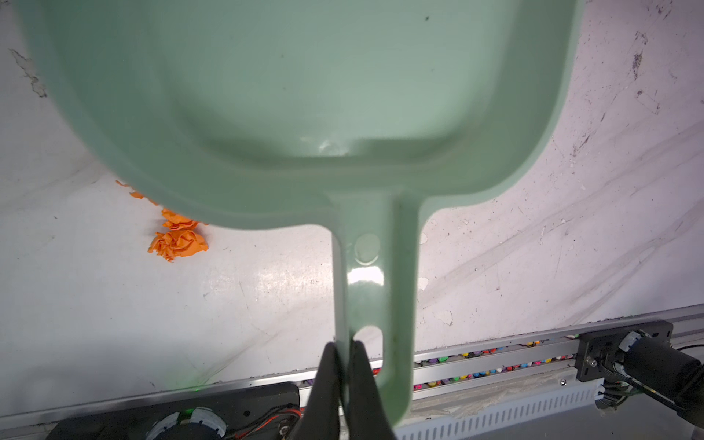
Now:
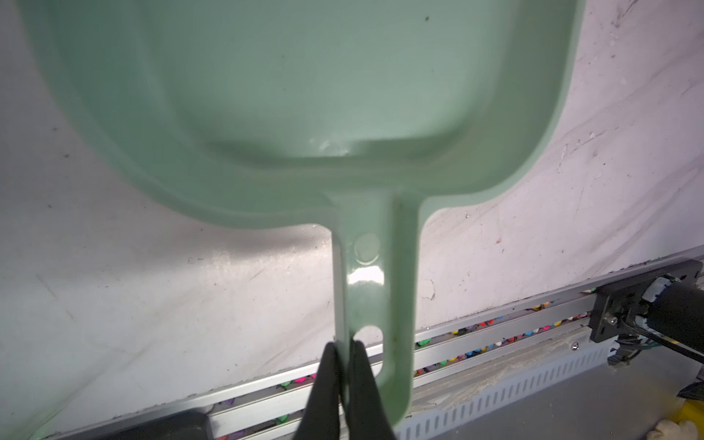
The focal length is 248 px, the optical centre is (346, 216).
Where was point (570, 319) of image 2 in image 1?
[558, 358]
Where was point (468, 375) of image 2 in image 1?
[475, 392]
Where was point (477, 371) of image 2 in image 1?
[482, 389]
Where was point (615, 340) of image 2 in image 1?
[601, 384]
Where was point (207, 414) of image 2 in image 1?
[298, 387]
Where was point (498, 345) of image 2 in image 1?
[499, 372]
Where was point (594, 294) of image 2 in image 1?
[577, 339]
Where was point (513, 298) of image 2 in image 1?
[510, 333]
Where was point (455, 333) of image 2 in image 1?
[466, 356]
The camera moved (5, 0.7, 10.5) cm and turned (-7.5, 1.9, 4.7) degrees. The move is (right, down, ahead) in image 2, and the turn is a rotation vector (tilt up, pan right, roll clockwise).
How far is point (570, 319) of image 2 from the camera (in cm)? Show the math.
Same point in image 1: (558, 358)
Lens distortion: small, but non-square pixels can throw off triangulation
Depth ≈ 28.6 cm
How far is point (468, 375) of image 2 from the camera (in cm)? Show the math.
Same point in image 1: (475, 392)
Lens distortion: small, but non-square pixels can throw off triangulation
Depth ≈ 24.6 cm
